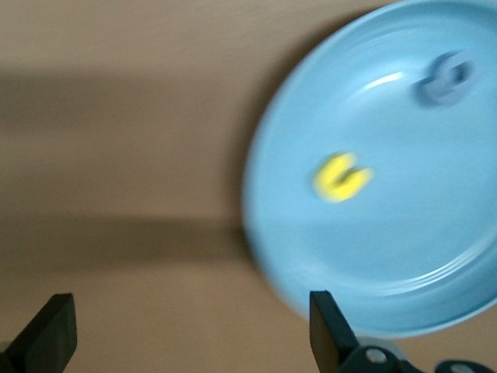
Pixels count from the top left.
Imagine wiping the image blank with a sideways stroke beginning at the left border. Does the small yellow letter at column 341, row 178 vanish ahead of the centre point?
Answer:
No
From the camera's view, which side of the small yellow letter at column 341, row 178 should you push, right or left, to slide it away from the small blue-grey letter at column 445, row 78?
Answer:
Right
